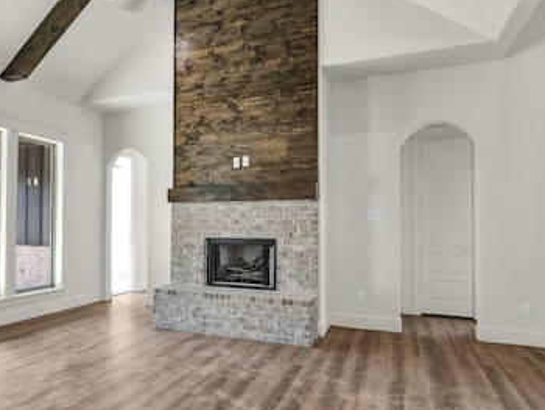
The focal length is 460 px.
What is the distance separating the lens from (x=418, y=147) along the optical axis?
6.69 meters

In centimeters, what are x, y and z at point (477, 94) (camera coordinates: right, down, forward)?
(216, -120, 549)

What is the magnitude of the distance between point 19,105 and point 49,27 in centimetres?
113

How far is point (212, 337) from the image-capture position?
4994mm

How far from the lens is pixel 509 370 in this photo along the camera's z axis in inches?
172

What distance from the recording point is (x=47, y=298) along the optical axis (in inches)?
230

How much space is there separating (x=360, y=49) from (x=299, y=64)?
654 mm

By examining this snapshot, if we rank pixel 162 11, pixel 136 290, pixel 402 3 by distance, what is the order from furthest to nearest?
pixel 136 290, pixel 162 11, pixel 402 3

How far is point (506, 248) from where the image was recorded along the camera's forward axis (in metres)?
5.32

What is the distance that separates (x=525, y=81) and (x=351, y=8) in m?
1.94

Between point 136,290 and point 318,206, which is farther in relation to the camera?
point 136,290

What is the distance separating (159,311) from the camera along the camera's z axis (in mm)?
5245

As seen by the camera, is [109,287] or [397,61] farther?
[109,287]

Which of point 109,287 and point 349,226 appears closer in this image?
point 349,226

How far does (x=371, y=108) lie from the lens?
19.1 feet

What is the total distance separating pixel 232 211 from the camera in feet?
18.2

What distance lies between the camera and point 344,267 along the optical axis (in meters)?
5.81

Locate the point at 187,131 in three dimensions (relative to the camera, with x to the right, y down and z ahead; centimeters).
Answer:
(-110, -93, 573)

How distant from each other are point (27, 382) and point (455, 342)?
4.26m

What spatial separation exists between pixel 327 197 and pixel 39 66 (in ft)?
13.1

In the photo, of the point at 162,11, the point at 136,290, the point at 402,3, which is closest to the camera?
the point at 402,3

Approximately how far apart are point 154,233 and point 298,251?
248 cm

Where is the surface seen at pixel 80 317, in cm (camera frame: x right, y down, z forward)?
(-253, 147, 569)
